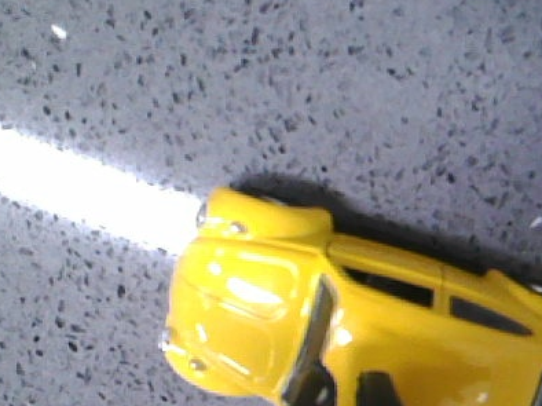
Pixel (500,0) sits 15 cm from the camera.
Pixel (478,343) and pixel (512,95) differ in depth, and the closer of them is pixel (478,343).
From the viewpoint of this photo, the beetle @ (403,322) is 13 cm away.
